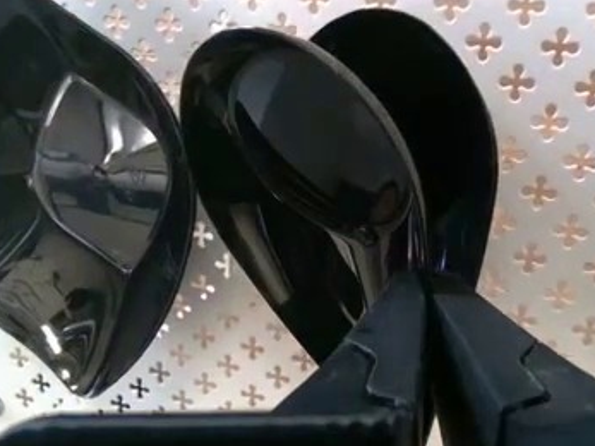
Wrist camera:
Of pixel (515, 263) and pixel (347, 349), the one with the larger depth is pixel (515, 263).
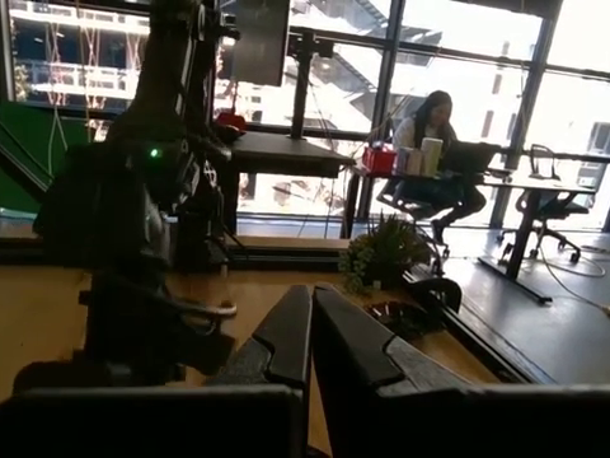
Of pixel (362, 298) and pixel (54, 139), the one with the larger depth is pixel (54, 139).
